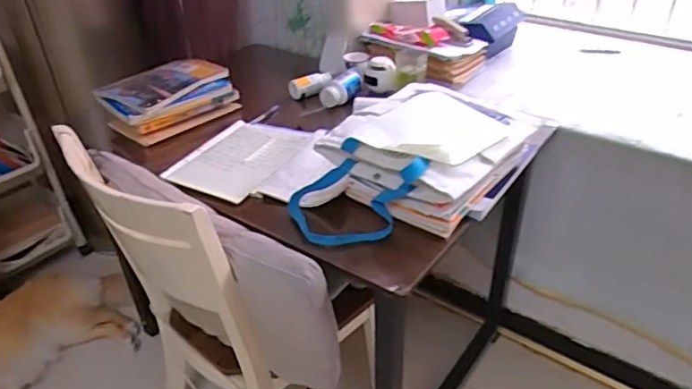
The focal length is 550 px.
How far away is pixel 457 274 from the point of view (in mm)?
1507

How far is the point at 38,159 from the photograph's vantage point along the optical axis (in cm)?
179.9

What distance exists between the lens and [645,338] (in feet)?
4.28

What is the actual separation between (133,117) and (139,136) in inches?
1.70

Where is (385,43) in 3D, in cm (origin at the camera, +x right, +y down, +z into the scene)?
(9.7, -37.4, 135.1)

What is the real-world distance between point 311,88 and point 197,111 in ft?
0.89

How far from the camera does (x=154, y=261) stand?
0.99 metres

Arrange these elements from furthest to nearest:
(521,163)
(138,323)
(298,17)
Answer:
(138,323) > (298,17) > (521,163)

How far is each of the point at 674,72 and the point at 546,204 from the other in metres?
0.46

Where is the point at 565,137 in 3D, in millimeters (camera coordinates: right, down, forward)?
(458, -120, 1134)

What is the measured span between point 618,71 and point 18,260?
191.6 cm

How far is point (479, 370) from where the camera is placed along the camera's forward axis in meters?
1.46

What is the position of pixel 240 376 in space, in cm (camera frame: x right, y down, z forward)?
(-21.3, 36.6, 110.6)

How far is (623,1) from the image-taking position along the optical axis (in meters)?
1.54

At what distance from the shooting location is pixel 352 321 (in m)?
1.21

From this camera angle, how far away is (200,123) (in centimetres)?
126.9

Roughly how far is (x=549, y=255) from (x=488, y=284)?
0.20m

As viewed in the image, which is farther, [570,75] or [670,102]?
[570,75]

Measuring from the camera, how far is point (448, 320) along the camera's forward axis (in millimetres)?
1539

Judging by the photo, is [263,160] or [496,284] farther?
[496,284]

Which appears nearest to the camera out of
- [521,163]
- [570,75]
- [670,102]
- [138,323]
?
[521,163]

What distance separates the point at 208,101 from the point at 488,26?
2.381ft

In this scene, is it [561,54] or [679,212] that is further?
[561,54]
